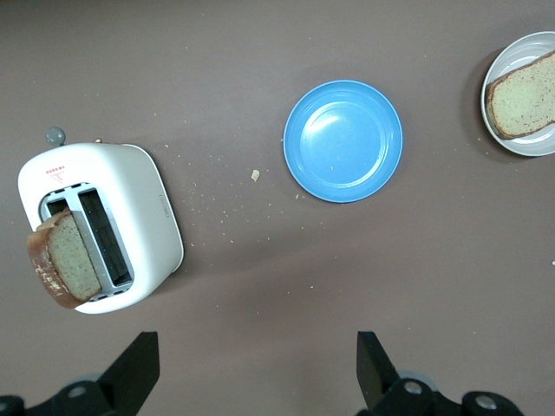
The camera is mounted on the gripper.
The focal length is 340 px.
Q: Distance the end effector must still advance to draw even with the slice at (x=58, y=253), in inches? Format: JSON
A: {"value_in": 8.1}
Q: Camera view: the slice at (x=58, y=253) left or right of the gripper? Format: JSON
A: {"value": "left"}
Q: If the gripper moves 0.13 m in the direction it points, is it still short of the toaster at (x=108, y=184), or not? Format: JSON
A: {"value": true}
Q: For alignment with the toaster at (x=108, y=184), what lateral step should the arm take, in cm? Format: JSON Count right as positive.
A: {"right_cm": -20.4}
